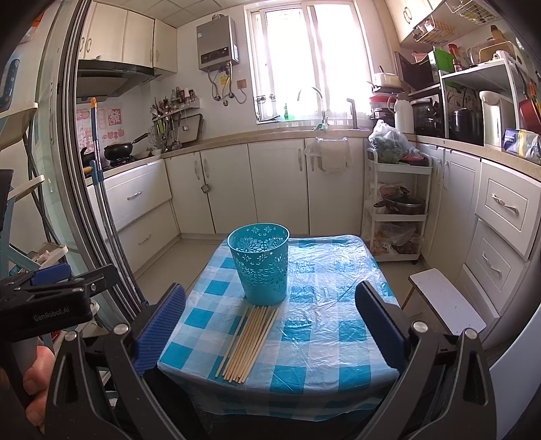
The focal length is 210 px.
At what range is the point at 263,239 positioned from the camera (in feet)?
1.625

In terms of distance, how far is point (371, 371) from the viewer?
25.4 centimetres

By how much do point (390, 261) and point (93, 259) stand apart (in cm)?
142.5

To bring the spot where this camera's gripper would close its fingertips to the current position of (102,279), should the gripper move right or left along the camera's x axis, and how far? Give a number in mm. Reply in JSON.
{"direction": "left", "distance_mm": 129}

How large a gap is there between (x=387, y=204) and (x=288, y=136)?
717 millimetres

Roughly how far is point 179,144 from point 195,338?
68.40 inches

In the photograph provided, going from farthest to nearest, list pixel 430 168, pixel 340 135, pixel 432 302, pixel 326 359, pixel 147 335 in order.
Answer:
pixel 340 135, pixel 430 168, pixel 432 302, pixel 326 359, pixel 147 335

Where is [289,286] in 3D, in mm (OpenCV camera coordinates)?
(49, 151, 509)

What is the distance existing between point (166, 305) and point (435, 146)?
1.234m

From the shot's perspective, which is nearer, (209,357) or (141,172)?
(209,357)

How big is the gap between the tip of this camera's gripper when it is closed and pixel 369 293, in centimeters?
6.1

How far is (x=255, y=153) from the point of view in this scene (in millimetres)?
1289

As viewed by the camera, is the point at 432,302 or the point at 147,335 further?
the point at 432,302

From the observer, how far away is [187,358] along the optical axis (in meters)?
0.319

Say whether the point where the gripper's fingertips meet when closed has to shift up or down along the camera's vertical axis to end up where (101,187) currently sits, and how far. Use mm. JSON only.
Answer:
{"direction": "up", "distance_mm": 165}

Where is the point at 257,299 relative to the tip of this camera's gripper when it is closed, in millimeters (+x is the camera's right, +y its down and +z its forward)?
(-30, 125, 314)

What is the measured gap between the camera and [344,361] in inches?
11.29

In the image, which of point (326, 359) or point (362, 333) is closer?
point (326, 359)

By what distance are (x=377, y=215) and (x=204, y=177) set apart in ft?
3.863

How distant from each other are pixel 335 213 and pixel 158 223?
130.6 centimetres

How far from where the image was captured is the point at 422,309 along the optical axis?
29.84 inches

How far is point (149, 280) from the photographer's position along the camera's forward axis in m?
1.245

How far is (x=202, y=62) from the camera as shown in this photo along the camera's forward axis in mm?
1349

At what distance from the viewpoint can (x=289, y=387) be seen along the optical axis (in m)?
0.260

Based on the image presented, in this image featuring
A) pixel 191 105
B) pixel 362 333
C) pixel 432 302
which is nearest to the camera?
pixel 362 333

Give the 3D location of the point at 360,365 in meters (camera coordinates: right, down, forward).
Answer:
(0.153, 0.237, 0.272)

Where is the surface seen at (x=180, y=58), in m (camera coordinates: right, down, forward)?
(-0.934, -1.744, 1.464)
